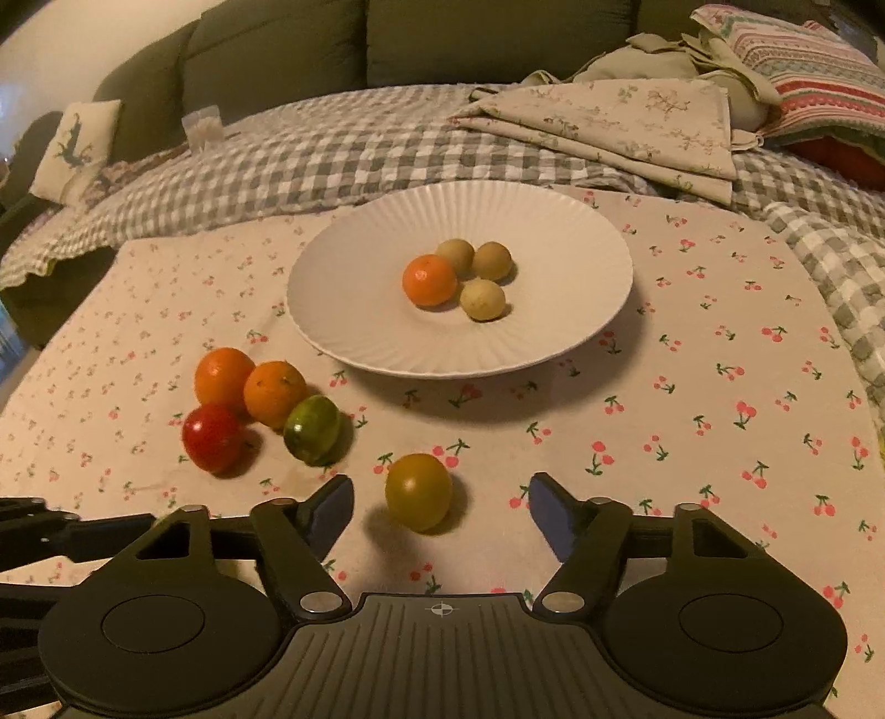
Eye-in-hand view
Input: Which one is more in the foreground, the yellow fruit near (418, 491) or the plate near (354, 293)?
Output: yellow fruit
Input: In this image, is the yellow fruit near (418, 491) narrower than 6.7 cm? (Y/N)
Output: Y
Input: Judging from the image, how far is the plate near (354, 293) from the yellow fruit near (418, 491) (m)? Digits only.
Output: 0.15
